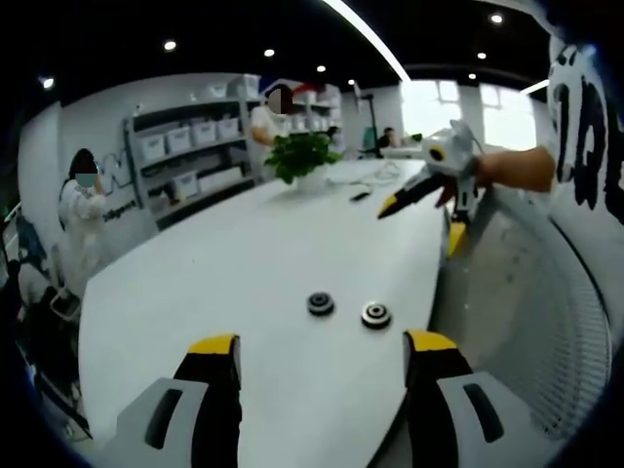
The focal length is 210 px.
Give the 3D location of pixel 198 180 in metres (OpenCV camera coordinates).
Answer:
(-1.461, -0.720, 2.151)

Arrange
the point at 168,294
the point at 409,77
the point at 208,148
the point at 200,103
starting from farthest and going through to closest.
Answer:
1. the point at 409,77
2. the point at 208,148
3. the point at 200,103
4. the point at 168,294

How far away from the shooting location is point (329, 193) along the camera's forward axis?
941 millimetres

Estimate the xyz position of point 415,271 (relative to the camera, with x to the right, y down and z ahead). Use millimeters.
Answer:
(186, 60, 363)

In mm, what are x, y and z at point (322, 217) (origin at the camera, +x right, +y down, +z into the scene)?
(13, -72, 679)

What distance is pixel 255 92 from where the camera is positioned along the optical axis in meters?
2.318

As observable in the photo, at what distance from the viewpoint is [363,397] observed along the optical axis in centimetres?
18.1

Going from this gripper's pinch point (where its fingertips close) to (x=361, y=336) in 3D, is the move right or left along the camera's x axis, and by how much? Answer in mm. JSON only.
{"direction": "right", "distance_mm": 56}

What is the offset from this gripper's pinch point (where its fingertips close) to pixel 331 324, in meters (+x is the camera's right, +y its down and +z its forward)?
(0.015, 0.067, 0.175)

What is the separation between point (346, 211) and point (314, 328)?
1.592 ft

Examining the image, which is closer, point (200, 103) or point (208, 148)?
point (200, 103)

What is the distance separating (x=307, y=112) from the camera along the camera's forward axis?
321.4 centimetres

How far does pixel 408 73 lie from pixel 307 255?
18.318 ft

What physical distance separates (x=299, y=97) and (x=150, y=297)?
3855 mm

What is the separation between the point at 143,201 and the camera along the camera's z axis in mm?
1655

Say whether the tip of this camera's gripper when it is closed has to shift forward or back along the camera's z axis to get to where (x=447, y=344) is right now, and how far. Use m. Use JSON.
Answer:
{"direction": "back", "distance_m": 0.037}

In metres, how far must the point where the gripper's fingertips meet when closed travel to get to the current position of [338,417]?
0.143

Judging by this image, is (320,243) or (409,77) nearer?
(320,243)

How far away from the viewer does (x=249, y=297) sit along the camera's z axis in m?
0.367

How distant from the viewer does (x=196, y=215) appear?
1031mm

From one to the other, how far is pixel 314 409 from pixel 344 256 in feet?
1.044

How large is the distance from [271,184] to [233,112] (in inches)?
75.21

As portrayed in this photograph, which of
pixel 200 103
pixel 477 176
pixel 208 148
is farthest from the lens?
pixel 208 148

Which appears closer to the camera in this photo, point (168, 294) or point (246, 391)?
point (246, 391)

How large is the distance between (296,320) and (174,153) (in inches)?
84.72

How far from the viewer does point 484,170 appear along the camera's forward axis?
0.238 meters

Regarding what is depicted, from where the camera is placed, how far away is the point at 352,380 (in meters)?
0.203
